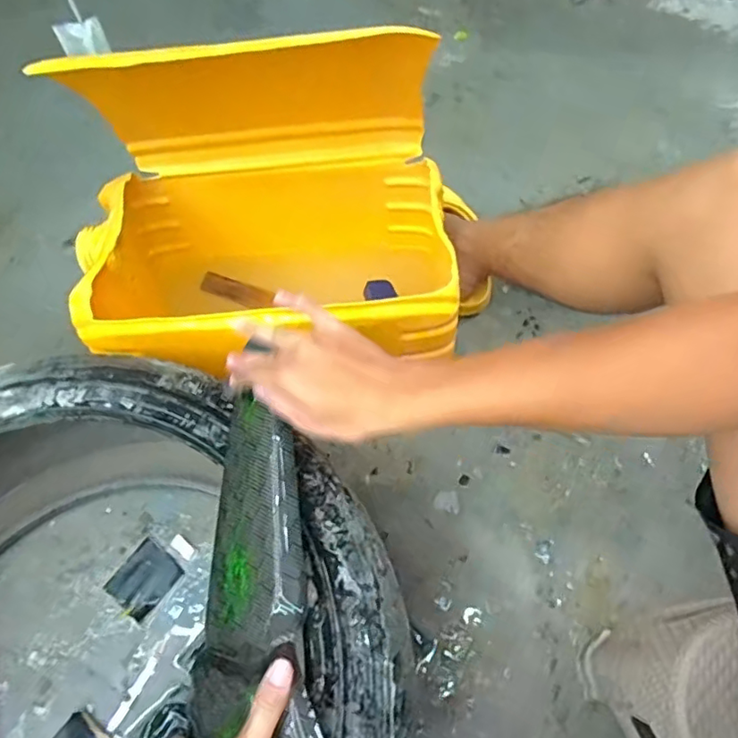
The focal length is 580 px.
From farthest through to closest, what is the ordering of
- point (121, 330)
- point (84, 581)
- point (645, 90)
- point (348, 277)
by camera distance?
1. point (645, 90)
2. point (348, 277)
3. point (84, 581)
4. point (121, 330)

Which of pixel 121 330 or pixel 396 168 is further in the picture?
pixel 396 168

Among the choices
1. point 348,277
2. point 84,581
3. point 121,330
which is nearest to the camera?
point 121,330

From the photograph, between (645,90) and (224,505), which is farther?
(645,90)

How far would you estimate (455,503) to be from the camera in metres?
0.70

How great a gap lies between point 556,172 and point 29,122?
2.984ft

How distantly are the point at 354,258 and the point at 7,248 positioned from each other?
577 millimetres

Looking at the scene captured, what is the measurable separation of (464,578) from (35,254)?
0.82 meters

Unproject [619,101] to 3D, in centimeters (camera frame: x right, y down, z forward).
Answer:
(45.0, -48.1, 104.5)

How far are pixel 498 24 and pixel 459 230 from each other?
658mm

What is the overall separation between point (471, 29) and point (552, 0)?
0.555ft

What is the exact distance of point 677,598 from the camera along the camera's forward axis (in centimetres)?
61.7

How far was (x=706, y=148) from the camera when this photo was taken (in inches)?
38.79

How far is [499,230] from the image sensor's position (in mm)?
693

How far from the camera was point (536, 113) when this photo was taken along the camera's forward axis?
101.5 centimetres

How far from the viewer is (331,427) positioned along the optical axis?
41.7cm

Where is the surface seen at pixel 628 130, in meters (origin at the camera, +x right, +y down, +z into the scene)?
(0.450, -0.413, 1.009)

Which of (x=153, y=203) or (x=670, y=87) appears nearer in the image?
(x=153, y=203)

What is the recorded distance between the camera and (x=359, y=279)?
84.7cm

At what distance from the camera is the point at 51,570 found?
0.68 meters

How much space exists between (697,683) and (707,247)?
333 millimetres

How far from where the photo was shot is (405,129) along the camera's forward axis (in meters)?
0.66

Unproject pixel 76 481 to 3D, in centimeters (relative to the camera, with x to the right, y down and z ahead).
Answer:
(-36.2, 13.9, 71.9)
